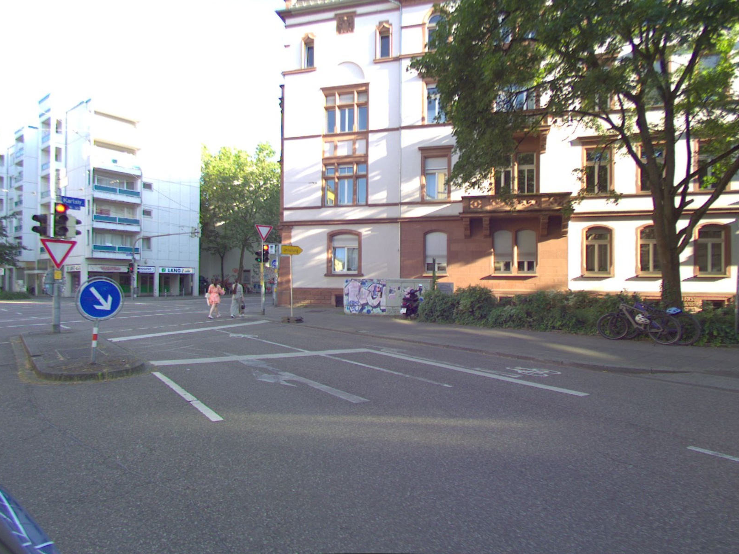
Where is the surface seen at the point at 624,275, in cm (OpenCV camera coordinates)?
(1221, -5, 2202)

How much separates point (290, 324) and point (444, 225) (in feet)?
34.1

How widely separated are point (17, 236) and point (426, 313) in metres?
54.8

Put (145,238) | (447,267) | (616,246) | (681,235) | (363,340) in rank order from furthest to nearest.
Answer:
(145,238) → (447,267) → (616,246) → (681,235) → (363,340)

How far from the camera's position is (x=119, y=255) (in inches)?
1768

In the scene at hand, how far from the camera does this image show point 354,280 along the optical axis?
21.1 metres

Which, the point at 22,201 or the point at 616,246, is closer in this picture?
the point at 616,246

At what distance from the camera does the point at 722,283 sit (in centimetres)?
2091

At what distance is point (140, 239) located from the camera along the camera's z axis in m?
46.5

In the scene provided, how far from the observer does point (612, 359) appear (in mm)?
9427

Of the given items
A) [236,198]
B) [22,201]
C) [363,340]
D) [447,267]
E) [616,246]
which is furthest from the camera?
[236,198]

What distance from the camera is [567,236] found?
74.1 ft

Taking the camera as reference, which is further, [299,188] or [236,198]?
[236,198]

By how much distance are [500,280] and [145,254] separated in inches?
1539

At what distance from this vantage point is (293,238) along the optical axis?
26.8 meters

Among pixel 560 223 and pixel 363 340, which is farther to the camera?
pixel 560 223

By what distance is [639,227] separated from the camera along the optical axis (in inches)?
863

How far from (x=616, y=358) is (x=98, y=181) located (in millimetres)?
48856

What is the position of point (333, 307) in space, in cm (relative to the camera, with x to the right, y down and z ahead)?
(-203, 168, 2592)

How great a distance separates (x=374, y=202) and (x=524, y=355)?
16.8 meters

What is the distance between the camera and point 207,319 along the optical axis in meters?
19.3

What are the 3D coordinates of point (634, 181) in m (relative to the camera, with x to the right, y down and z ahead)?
(12.68, -4.45, 21.93)

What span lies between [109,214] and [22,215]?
16.9m
